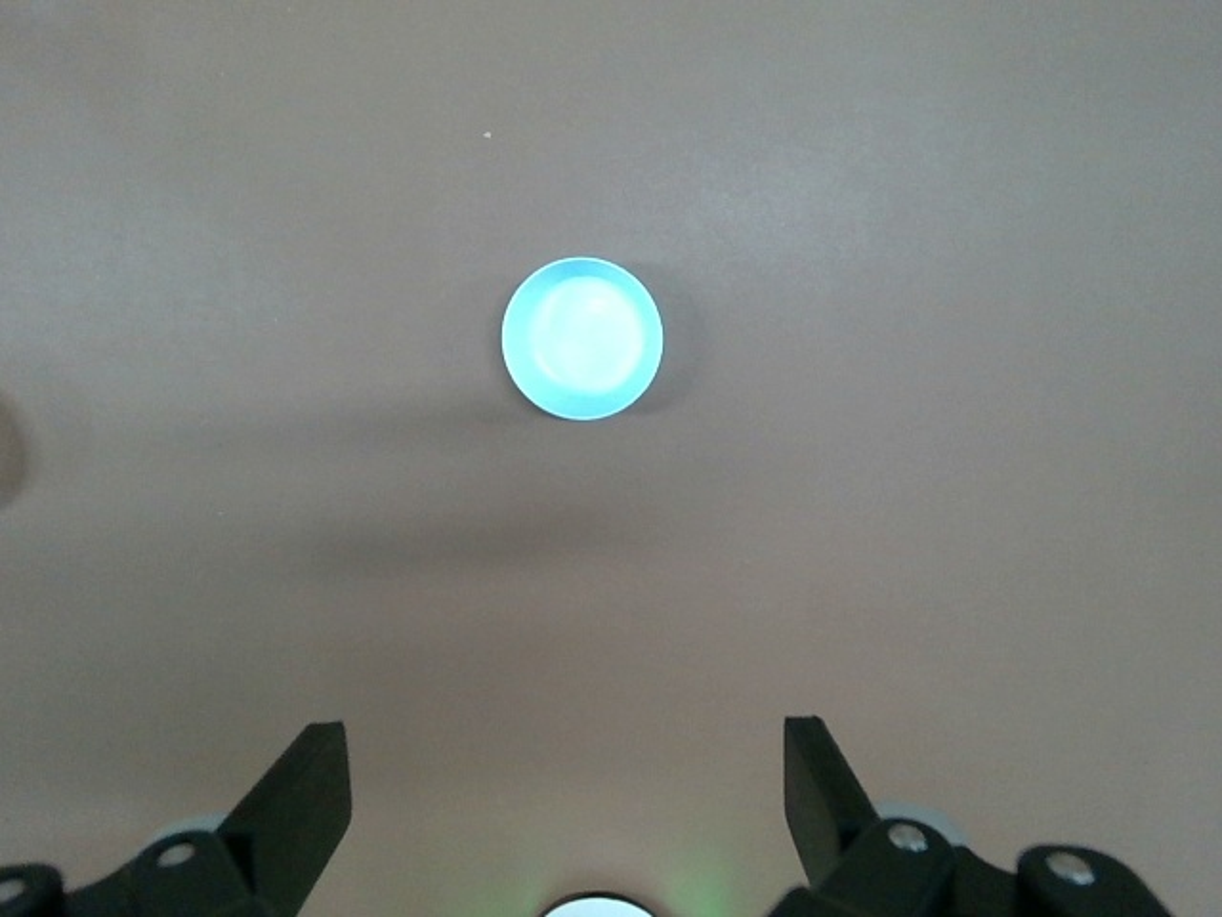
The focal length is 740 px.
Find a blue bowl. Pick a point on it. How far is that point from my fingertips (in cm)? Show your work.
Where the fingertips would meet: pixel (567, 730), depth ≈ 16.4 cm
Blue bowl: pixel (583, 337), depth ≈ 59.1 cm
Forward = object depth − fingertip depth = 59.1 − 16.4 = 42.7 cm
Right of the fingertips ≈ -1.5 cm
Down from the fingertips ≈ -15.9 cm
Straight-line distance = √(forward² + right² + down²) = √(42.7² + (-1.5)² + (-15.9)²) = 45.6 cm
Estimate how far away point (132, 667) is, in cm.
67.7
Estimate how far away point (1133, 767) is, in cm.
65.2
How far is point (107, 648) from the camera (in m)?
0.673
